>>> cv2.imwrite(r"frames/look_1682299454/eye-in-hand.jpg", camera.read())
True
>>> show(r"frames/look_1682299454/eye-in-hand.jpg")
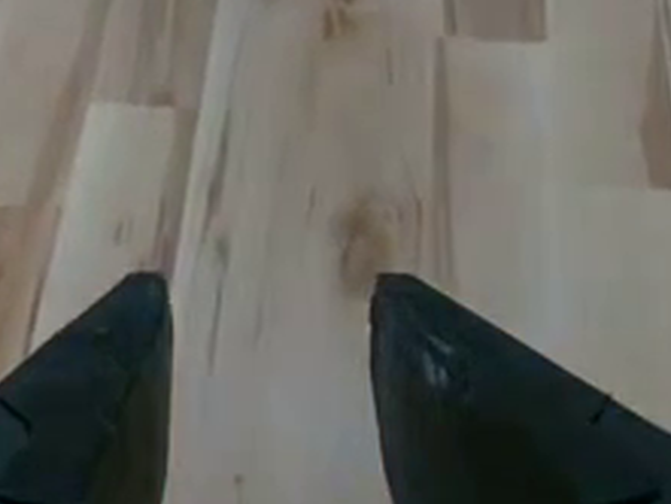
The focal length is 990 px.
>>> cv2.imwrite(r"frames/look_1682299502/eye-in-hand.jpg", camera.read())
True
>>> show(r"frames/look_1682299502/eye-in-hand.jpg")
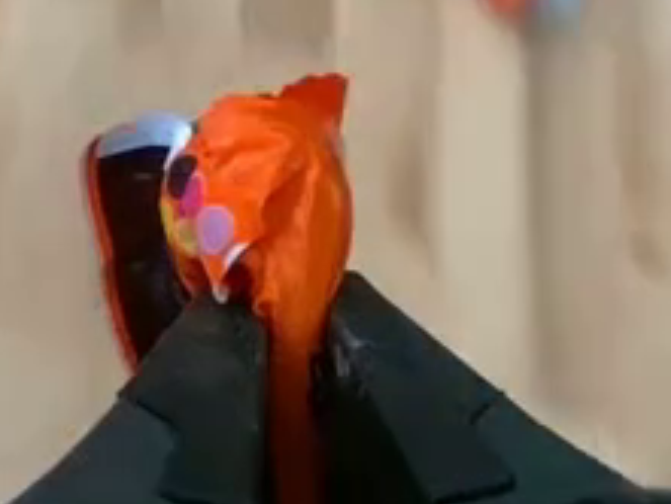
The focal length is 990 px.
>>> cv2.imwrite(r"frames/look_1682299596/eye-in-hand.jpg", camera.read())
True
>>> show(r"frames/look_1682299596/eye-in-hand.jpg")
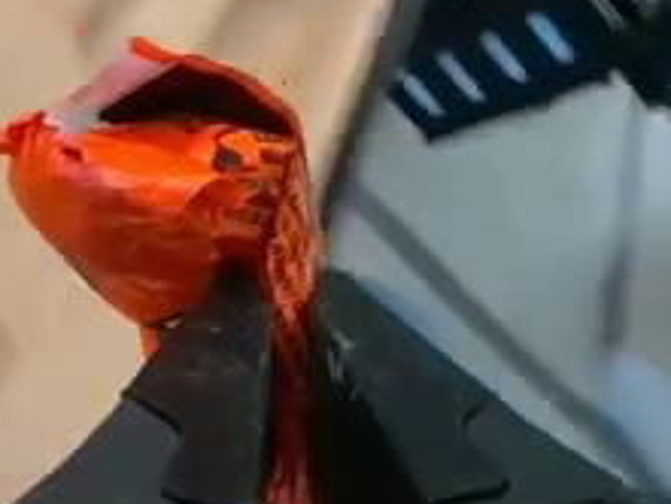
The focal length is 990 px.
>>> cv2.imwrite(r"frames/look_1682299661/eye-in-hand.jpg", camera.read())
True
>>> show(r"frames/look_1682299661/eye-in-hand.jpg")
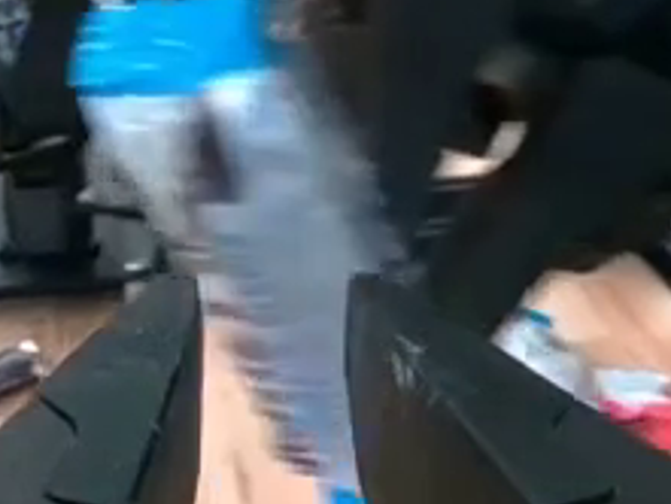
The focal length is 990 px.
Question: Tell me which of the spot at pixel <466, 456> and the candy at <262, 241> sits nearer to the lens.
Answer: the spot at pixel <466, 456>

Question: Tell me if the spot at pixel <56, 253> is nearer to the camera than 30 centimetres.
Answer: no

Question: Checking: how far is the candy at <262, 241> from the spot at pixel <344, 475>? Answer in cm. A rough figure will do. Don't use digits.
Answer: four centimetres

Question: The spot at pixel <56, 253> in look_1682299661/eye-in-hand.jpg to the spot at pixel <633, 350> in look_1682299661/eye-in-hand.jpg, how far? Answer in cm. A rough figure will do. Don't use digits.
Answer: thirty-three centimetres

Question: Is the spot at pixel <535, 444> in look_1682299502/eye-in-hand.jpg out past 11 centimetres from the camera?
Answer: no

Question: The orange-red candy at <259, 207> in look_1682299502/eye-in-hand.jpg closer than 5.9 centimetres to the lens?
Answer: no

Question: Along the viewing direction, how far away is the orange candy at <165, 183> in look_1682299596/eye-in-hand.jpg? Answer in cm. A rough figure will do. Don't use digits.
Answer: ten centimetres

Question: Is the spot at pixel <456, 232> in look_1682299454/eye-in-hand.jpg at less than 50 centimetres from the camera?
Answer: yes

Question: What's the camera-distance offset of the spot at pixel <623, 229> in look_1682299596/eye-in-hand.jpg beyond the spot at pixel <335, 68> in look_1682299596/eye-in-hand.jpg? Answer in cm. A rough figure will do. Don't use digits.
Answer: two hundred nineteen centimetres

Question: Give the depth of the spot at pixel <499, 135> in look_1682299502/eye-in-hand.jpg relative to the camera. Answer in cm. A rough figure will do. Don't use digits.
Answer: forty-two centimetres

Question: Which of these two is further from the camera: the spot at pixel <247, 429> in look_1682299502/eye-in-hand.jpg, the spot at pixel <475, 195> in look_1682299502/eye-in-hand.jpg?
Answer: the spot at pixel <475, 195> in look_1682299502/eye-in-hand.jpg

